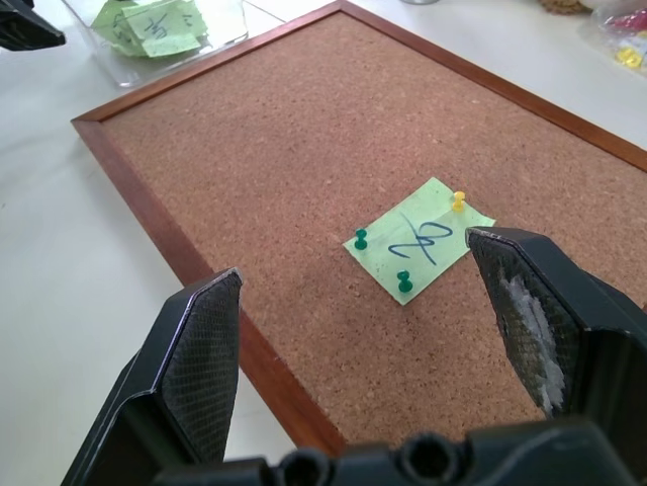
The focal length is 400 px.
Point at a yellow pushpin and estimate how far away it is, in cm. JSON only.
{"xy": [459, 196], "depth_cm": 26.6}
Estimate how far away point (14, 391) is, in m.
0.202
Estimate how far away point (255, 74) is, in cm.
35.0
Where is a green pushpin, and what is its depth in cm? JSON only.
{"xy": [405, 286], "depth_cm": 23.5}
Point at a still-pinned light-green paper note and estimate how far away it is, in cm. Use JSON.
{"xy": [417, 238], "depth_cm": 25.6}
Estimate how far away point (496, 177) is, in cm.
29.0
